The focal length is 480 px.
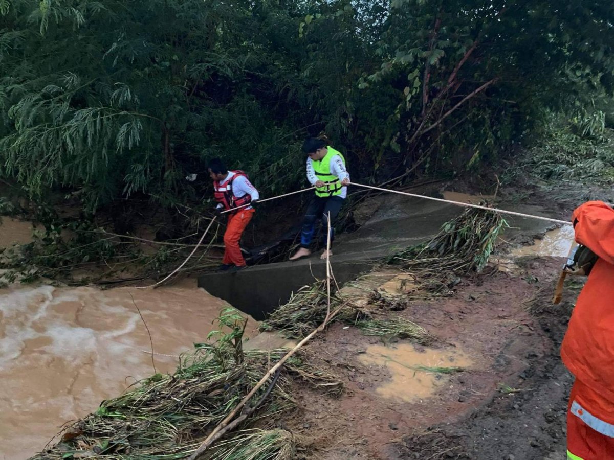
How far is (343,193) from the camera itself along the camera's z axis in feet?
21.5

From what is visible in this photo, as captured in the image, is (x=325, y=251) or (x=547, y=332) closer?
(x=547, y=332)

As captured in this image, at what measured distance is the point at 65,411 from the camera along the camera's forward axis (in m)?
4.16

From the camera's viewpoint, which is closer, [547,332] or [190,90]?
[547,332]

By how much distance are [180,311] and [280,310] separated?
2.69m

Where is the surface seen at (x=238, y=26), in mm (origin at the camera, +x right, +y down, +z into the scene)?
(-1156, -3451, 8070)

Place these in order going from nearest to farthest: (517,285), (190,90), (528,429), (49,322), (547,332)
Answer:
(528,429) < (547,332) < (517,285) < (49,322) < (190,90)

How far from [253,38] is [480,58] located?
12.6ft

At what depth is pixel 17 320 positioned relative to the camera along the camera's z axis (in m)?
5.71

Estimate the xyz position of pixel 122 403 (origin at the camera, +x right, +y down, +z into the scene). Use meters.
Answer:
(-1.19, 1.11, 3.07)

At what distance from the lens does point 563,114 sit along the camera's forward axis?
9086mm

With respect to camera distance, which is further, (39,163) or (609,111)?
(609,111)

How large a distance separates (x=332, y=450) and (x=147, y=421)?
3.66ft

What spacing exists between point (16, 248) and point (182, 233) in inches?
107

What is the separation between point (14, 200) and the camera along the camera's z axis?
8.78 m

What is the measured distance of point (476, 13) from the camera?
23.4 feet

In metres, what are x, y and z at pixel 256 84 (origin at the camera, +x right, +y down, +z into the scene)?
(-0.94, -2.71, 8.88)

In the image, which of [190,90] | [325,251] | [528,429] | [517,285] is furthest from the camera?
[190,90]

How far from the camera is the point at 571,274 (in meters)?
2.33

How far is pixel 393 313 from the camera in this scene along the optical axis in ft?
14.0

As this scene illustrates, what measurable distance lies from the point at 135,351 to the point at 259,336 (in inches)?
76.3

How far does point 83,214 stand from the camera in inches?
354

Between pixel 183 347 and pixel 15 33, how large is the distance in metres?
4.59
